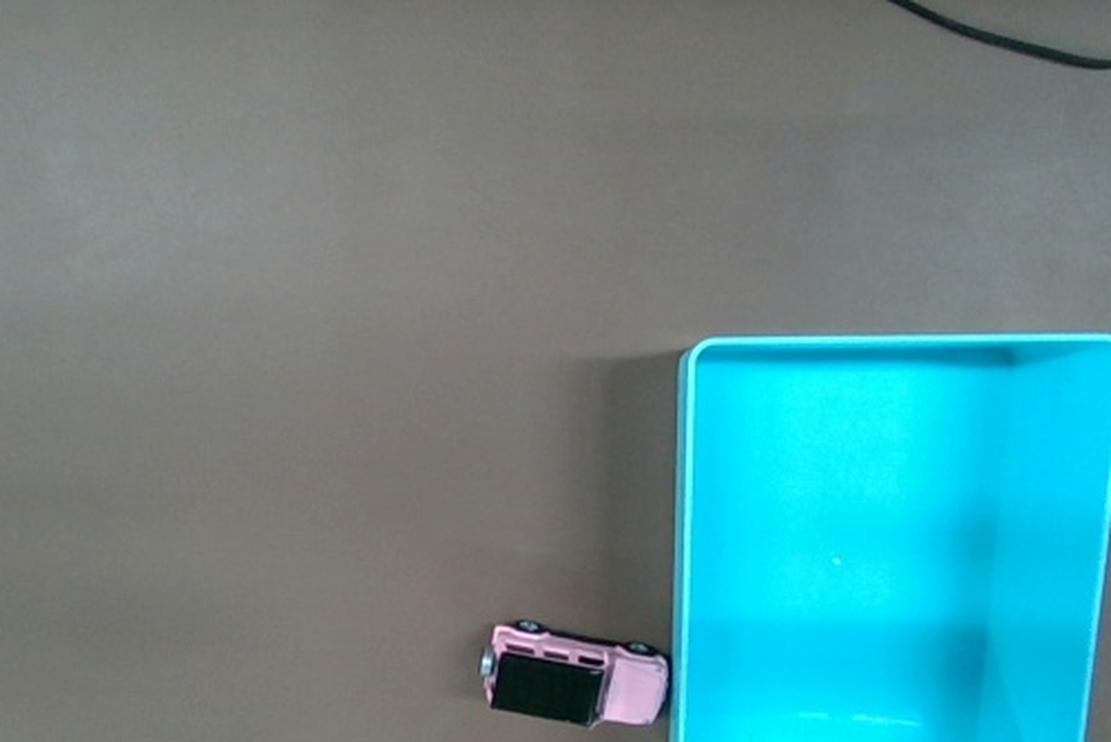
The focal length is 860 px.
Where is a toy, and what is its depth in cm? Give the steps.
Location: (576, 685)
Edges: (565, 723), (581, 639)
Span in the image = sqrt((581 - 565)^2 + (723 - 639)^2) = 86 px
True span ≈ 5.4 cm
Distance = focal length * true span / span in the image = 860 * 5.4 / 86 = 54.0 cm
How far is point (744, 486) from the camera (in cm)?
54.9
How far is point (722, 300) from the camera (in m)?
0.528
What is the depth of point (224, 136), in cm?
52.5
